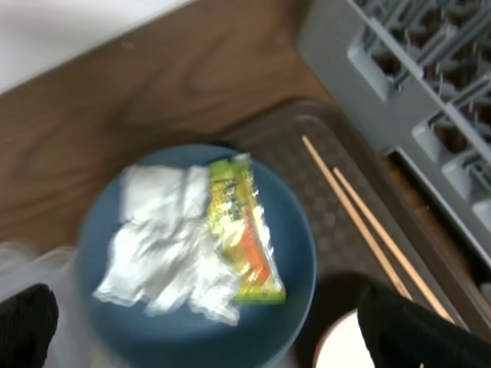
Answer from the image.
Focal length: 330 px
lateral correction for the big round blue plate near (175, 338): left
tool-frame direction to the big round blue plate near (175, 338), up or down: down
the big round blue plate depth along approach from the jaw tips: 13.9 cm
